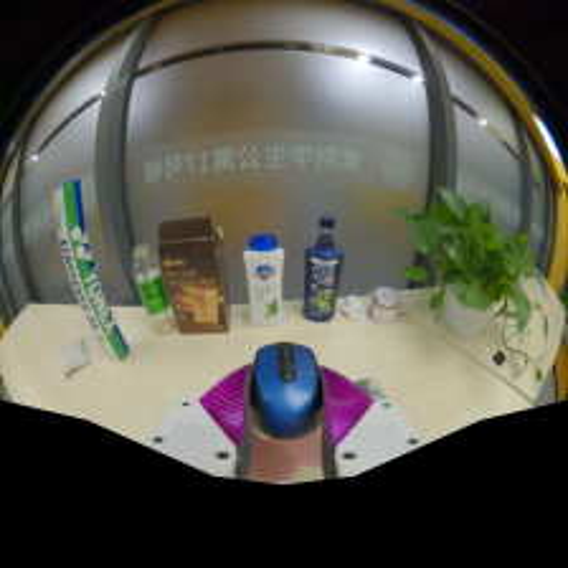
[request] Depth estimate for the spot at pixel column 186, row 178, please. (Unit: centimeters) No need to be exact.
[reply] Around 50 centimetres.
[request] Is it the case that the spot at pixel column 303, row 110 lies farther from the camera than the spot at pixel column 406, row 404? (Y/N)
[reply] Y.
[request] From where this photo was taken, how far away is the spot at pixel column 234, row 353? (Unit: centimeters) No need to be exact.
[reply] Around 42 centimetres.
[request] Which has more distance from the camera: the spot at pixel column 181, row 287 or the spot at pixel column 379, row 138?
[reply] The spot at pixel column 379, row 138.
[request] What depth does the camera see the spot at pixel column 419, row 214 at? (Unit: centimeters) No need to be exact.
[reply] Around 46 centimetres.
